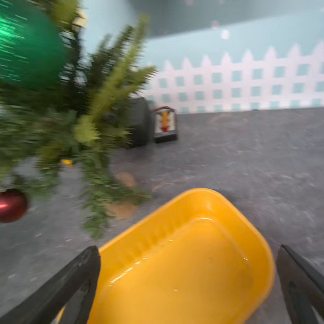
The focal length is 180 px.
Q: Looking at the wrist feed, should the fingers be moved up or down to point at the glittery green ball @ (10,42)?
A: up
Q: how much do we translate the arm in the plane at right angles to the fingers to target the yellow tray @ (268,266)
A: 9.3 cm to the right, 11.8 cm down
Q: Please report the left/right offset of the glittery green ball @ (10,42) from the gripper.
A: 12.0 cm to the left
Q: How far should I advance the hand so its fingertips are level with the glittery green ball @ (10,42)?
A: 7.5 cm
